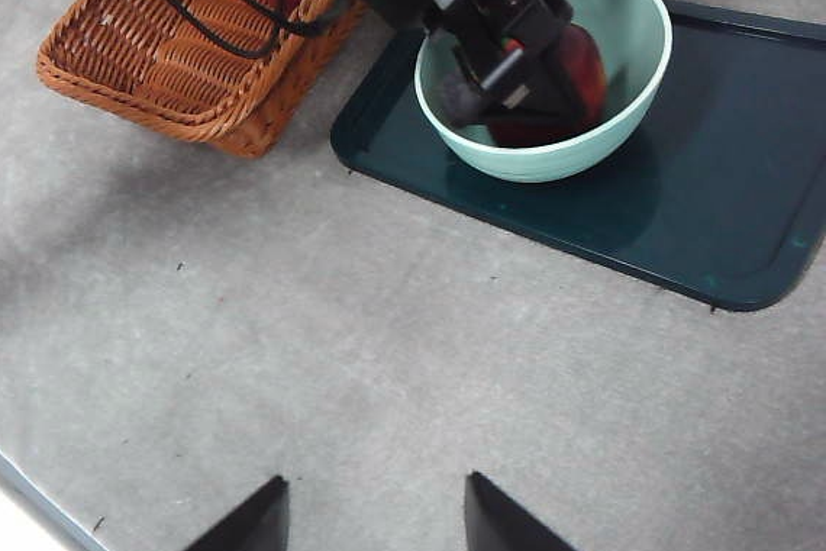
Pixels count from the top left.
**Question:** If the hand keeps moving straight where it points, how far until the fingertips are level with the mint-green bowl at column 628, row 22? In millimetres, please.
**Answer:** Something like 255mm.

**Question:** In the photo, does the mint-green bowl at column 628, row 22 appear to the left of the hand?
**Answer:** No.

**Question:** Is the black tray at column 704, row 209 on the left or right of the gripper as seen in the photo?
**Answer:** I'm going with right.

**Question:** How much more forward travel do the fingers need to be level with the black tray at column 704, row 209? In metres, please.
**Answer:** Roughly 0.218m ahead of the tips.

